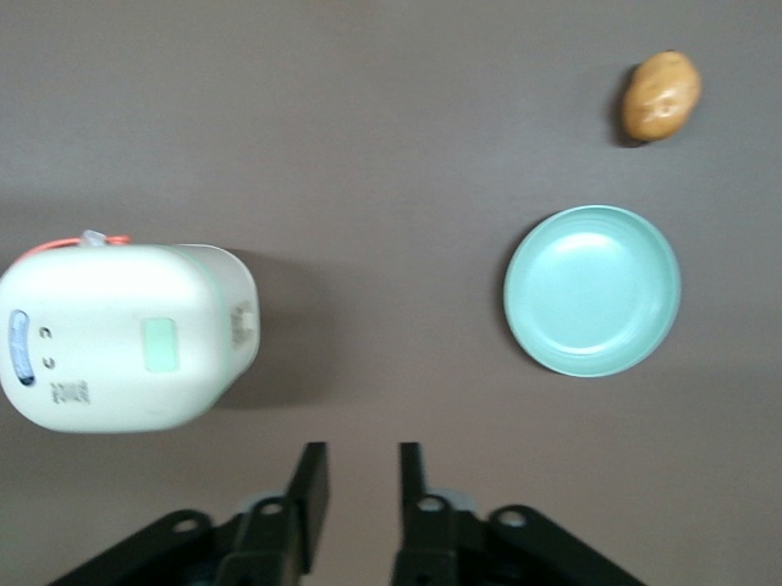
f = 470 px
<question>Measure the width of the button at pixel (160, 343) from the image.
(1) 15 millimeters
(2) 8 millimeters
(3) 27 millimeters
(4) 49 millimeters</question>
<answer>(3) 27 millimeters</answer>
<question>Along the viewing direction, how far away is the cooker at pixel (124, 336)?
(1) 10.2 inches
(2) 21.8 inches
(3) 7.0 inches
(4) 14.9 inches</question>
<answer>(4) 14.9 inches</answer>
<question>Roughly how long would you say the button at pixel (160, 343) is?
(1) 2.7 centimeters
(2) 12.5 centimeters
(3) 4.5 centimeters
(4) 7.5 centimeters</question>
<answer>(3) 4.5 centimeters</answer>
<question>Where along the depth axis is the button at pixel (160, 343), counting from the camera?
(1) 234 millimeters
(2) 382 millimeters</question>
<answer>(2) 382 millimeters</answer>
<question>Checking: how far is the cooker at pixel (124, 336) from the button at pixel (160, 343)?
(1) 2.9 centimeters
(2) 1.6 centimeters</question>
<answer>(1) 2.9 centimeters</answer>
